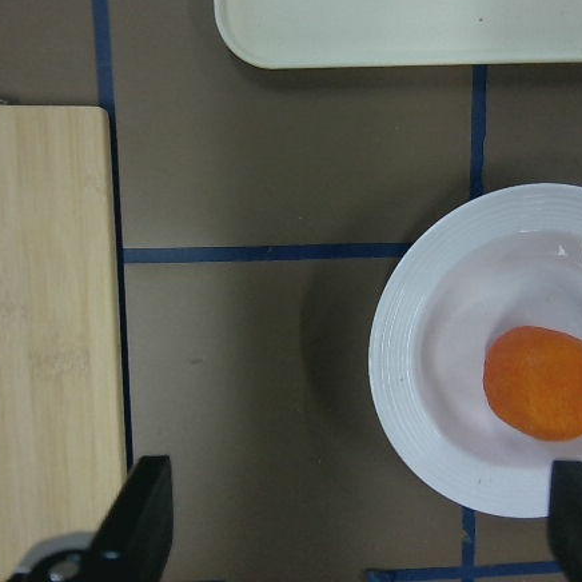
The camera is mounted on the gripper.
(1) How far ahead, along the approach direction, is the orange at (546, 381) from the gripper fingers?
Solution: 8.0 in
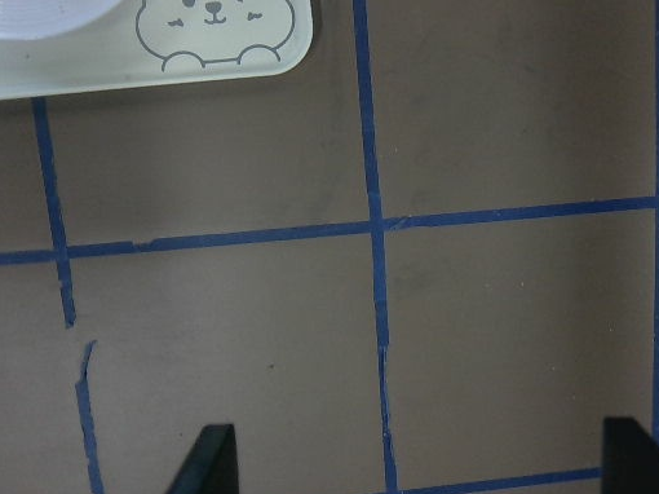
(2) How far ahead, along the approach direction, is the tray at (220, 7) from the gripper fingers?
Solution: 12.0 in
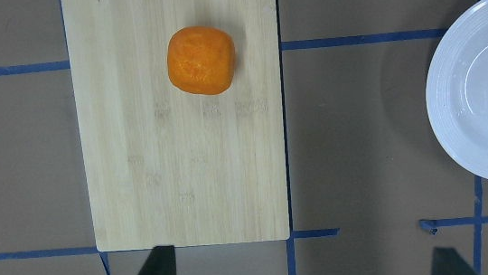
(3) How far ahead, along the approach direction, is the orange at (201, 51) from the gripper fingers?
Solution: 10.6 in
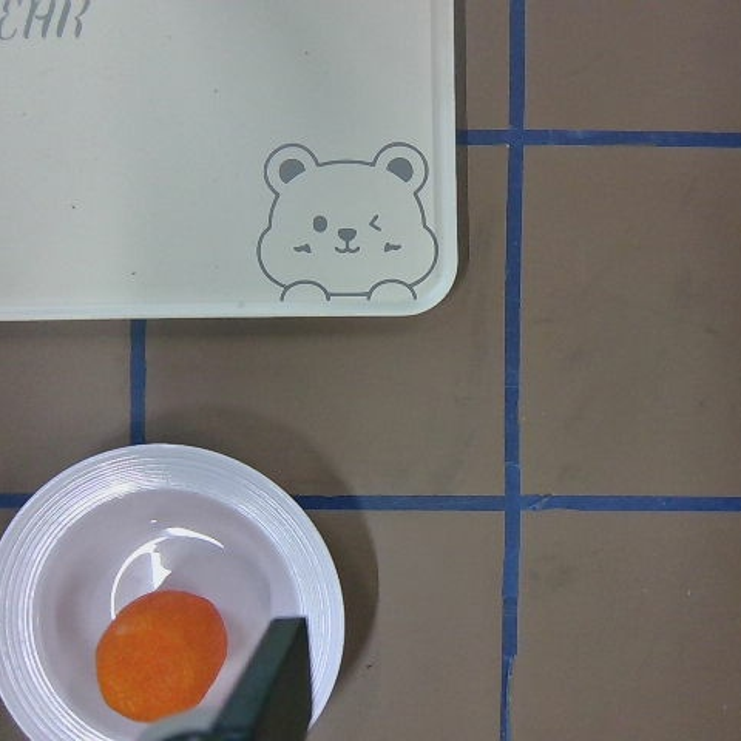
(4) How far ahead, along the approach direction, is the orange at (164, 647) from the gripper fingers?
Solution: 9.3 in
